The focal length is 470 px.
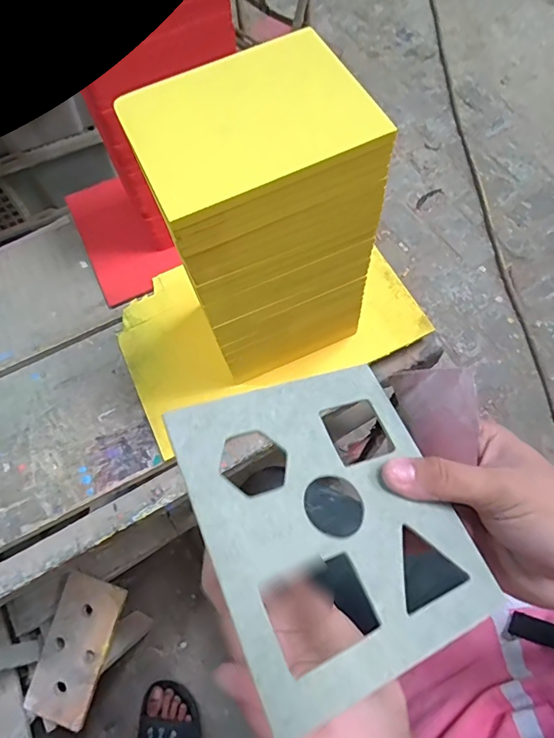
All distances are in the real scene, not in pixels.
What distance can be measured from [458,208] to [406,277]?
0.298 metres

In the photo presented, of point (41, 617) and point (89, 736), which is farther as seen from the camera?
point (89, 736)

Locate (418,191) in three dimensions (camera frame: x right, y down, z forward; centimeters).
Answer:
(43.7, -54.7, 144.4)

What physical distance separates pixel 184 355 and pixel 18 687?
1.924ft

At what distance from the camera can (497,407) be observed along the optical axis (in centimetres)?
114.2

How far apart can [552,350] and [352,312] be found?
0.983 metres

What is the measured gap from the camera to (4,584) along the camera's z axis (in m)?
0.444

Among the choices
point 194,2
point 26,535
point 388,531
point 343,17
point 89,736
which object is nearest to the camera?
point 388,531

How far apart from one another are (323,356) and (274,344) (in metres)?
0.088

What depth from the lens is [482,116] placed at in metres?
1.582

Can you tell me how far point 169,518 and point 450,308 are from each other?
0.923 metres

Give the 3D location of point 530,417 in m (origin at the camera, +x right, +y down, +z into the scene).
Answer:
(0.613, 0.118, 1.134)

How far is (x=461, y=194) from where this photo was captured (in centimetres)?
143.0

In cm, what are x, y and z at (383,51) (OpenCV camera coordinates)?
(39.5, -117.3, 173.0)

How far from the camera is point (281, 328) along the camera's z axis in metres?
0.413

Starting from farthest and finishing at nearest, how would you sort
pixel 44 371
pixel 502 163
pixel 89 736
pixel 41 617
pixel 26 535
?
pixel 502 163
pixel 89 736
pixel 41 617
pixel 44 371
pixel 26 535

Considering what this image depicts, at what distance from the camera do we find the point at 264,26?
5.494 feet

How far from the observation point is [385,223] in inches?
54.67

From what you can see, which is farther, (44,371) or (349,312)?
(44,371)

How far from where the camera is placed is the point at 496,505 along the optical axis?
22.1 cm

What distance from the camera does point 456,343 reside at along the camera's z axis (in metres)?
1.232

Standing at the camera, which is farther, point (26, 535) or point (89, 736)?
point (89, 736)

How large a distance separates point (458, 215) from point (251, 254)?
128.0 centimetres
